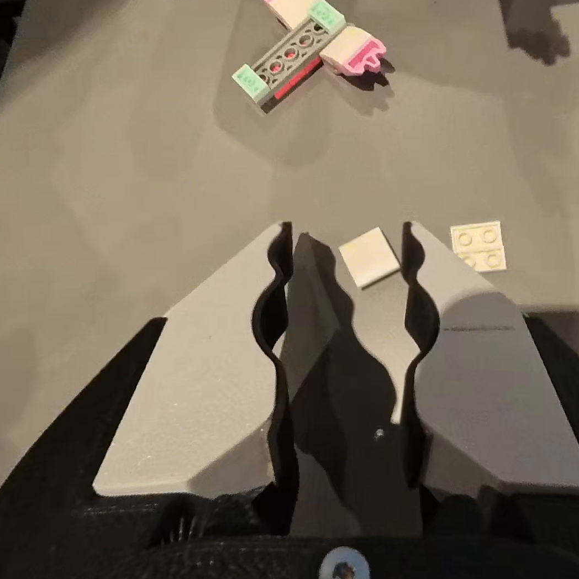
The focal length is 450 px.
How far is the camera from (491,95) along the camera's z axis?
15.1 cm

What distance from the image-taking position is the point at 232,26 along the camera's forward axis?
0.204 m

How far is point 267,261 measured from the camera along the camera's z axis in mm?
114

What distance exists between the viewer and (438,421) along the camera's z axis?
7.0 centimetres

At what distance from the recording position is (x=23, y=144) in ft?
0.759

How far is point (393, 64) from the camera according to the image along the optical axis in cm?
16.9

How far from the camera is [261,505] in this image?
0.148 m
